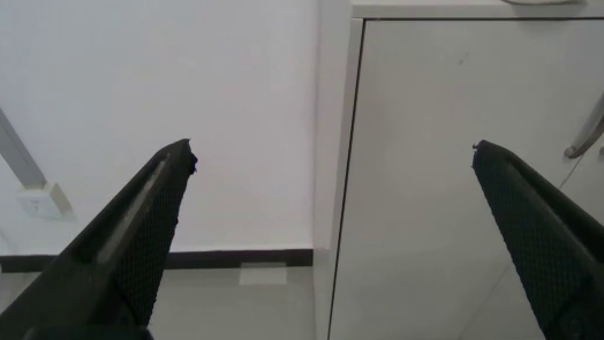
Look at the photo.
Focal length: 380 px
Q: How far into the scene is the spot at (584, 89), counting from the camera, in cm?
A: About 28.8 centimeters.
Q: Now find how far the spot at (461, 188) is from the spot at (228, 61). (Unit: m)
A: Best guess: 0.349 meters.
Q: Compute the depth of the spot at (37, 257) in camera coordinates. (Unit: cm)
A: About 76.9 centimeters.
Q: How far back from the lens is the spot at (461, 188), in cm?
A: The spot at (461, 188) sits about 35.5 centimeters away.
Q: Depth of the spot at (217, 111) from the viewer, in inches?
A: Around 22.4 inches.
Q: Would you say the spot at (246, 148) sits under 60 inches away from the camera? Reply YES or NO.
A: YES.
